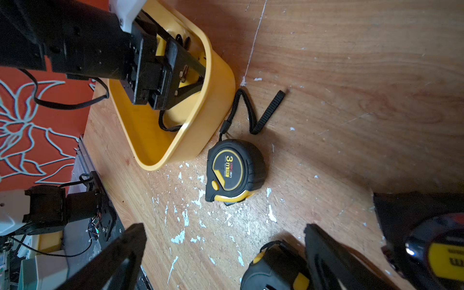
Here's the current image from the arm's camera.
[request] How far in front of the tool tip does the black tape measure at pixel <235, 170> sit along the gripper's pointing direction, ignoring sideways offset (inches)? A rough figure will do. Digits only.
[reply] 3
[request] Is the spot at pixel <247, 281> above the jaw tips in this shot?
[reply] no
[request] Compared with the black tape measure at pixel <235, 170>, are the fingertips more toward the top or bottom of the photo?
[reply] bottom
